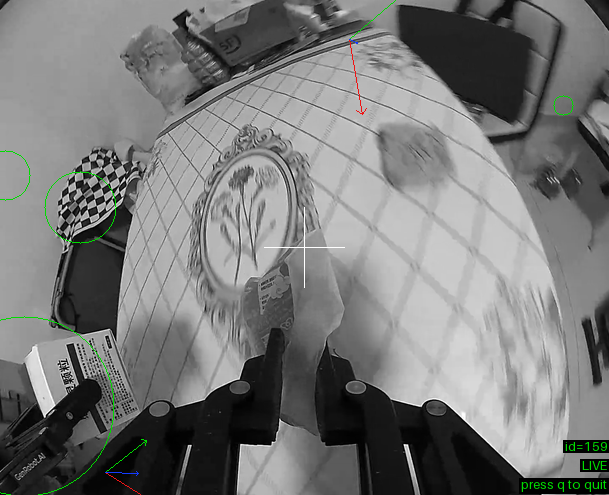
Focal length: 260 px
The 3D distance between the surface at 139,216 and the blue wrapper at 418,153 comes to 54 cm.
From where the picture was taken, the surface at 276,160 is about 37 cm away.
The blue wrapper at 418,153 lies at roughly 29 cm from the camera.
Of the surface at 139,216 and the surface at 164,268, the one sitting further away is the surface at 139,216.
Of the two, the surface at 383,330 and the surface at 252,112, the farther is the surface at 252,112.
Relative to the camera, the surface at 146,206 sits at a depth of 49 cm.
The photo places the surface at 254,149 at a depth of 41 cm.
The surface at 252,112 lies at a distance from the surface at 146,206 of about 30 cm.
